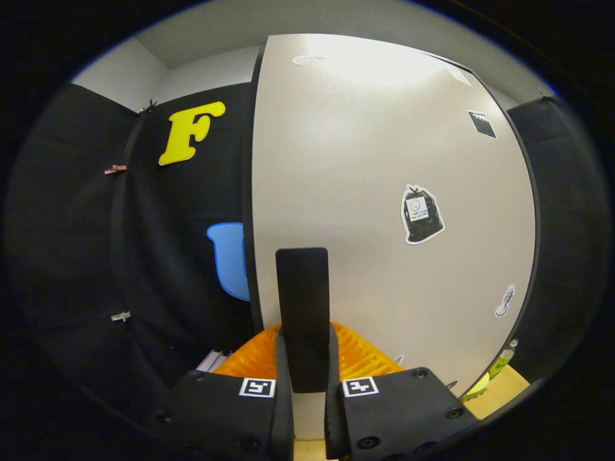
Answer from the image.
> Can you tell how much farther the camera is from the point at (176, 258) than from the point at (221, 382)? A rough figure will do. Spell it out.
Sixty centimetres.
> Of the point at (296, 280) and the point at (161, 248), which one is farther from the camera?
The point at (161, 248).
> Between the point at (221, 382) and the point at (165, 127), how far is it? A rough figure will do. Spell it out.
Ninety-five centimetres.
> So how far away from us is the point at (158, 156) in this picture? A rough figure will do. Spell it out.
Sixty-two centimetres.
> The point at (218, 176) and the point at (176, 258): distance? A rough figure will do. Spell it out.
Thirty-seven centimetres.
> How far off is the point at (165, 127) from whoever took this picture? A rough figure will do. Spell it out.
Sixty-one centimetres.
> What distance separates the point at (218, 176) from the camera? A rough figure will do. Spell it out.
Sixty-five centimetres.
